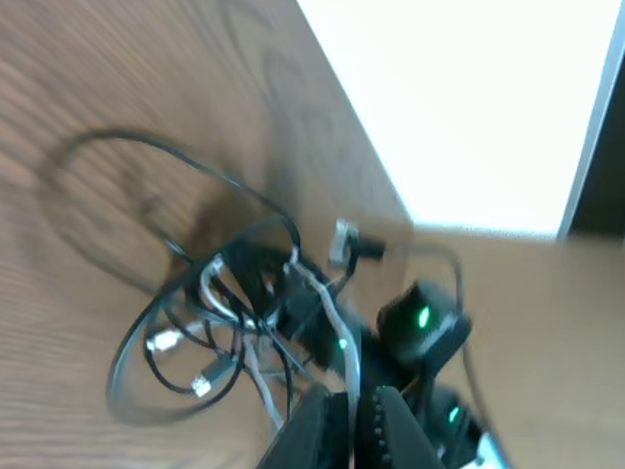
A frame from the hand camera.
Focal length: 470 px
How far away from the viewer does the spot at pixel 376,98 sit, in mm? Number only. 748
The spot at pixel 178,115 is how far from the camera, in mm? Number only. 425
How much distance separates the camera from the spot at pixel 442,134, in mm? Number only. 807
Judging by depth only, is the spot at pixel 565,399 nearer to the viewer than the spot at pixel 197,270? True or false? false
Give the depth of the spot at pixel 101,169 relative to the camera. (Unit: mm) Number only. 359
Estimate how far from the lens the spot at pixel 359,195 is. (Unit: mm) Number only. 855
